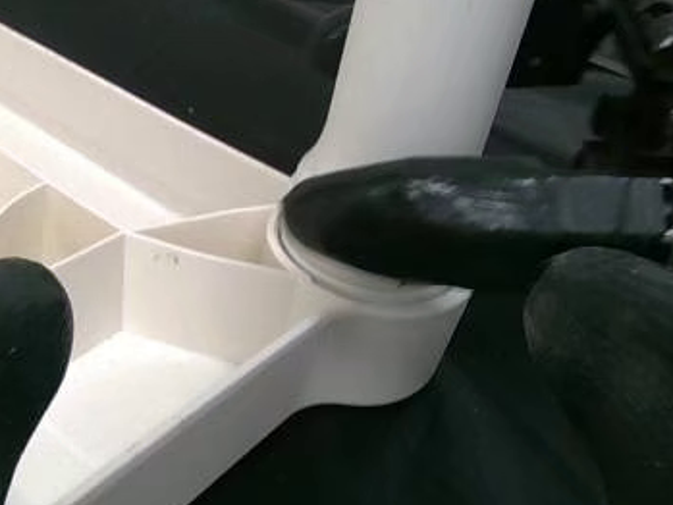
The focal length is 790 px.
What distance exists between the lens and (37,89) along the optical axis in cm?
28.2

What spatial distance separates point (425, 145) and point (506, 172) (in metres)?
0.038

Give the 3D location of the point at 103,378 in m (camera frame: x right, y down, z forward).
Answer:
(-0.062, 0.033, 0.202)

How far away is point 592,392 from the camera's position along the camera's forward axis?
0.090 m

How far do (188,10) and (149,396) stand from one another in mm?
265

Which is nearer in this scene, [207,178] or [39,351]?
[39,351]

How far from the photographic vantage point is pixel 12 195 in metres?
0.230

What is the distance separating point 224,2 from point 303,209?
0.934 ft

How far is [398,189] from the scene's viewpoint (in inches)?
6.06

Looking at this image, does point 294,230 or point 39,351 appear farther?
point 294,230

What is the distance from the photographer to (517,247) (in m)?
0.150

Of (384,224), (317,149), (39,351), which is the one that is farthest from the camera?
(317,149)

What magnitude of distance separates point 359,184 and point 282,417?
0.077 metres

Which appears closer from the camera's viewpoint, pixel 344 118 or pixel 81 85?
pixel 344 118

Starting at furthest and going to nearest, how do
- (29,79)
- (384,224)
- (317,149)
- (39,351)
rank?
1. (29,79)
2. (317,149)
3. (384,224)
4. (39,351)

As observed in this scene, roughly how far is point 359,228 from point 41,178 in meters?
0.106

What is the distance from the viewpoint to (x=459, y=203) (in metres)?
0.150

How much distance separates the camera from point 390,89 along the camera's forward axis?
7.28 inches

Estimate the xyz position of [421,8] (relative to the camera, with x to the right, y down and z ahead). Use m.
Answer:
(0.018, -0.053, 0.174)

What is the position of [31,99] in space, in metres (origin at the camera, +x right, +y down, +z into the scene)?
(-0.116, -0.059, 0.286)

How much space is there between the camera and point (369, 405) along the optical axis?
225 mm

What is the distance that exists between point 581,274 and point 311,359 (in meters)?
0.113

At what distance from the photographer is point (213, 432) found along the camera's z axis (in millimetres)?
174
